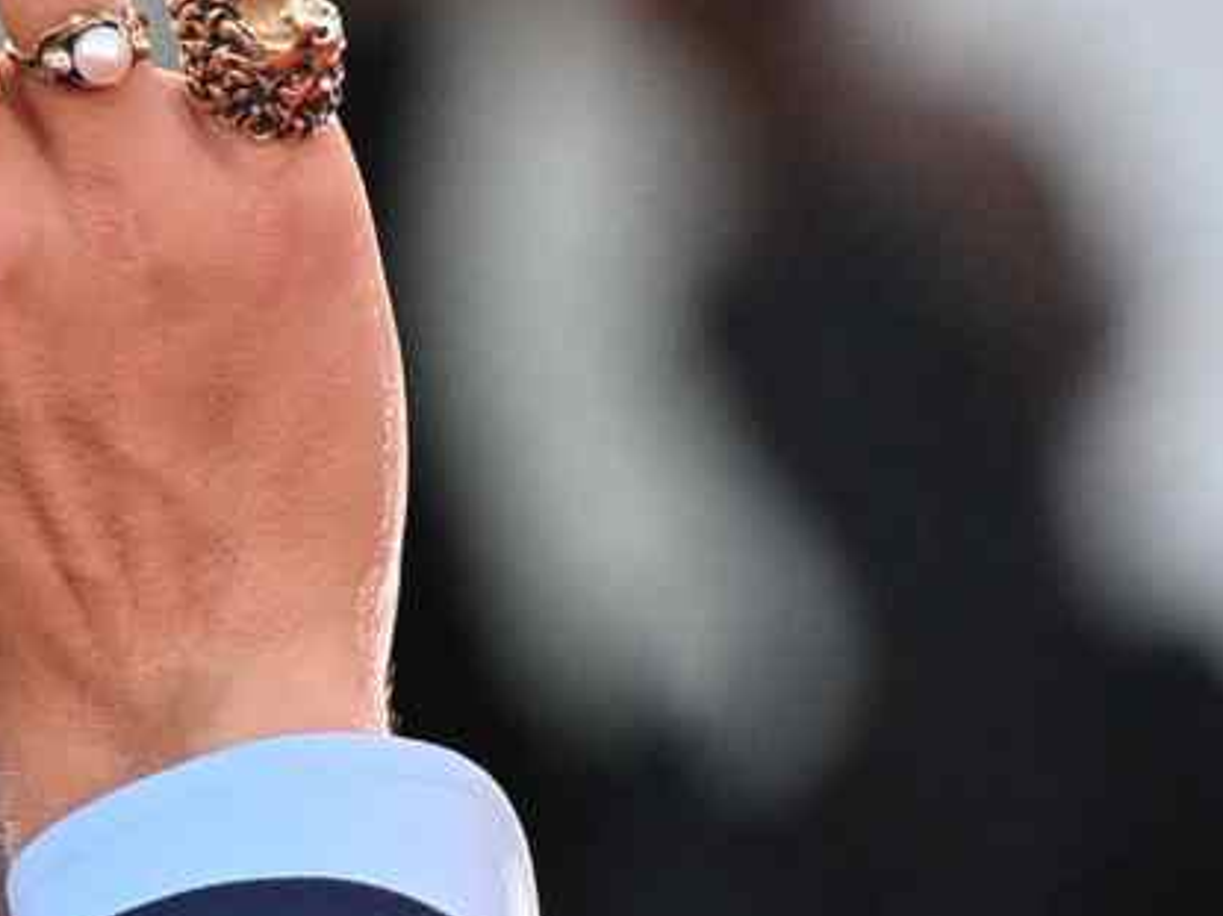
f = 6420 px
Q1. Compute the norm of the vector from the gold ring @ (263, 39) to the light blue shirt cuff @ (290, 837).
A1. ~13.1 centimetres.

Q2. Tell me the distance from the viewpoint to the light blue shirt cuff @ (290, 837).
A2. ~102.2 centimetres.

